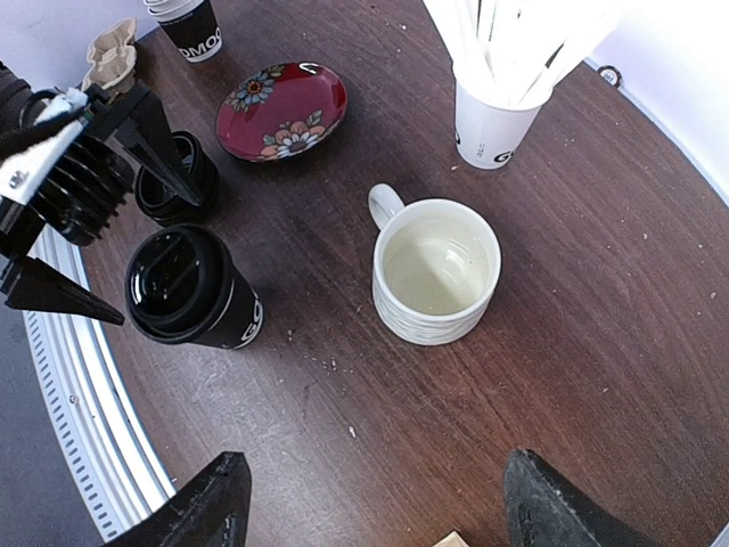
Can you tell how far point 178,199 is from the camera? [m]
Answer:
0.326 meters
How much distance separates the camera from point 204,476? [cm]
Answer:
7.6 centimeters
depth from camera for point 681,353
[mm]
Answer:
300 millimeters
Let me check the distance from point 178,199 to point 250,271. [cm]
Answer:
9.9 centimeters
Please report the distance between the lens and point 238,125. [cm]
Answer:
41.7 centimeters
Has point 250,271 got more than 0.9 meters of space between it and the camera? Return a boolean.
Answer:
False
